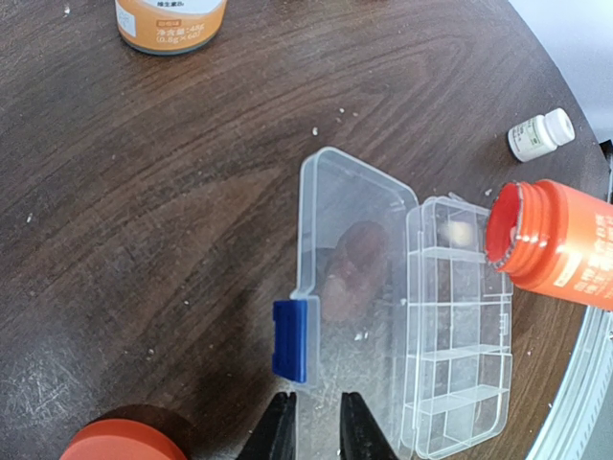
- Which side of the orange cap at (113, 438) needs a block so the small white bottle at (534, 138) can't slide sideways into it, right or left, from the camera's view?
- right
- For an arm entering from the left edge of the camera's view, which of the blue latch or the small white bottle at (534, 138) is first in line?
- the blue latch
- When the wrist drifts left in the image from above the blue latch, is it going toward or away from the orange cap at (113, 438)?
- toward
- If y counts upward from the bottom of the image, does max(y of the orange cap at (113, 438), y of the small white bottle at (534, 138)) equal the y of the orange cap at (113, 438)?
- no
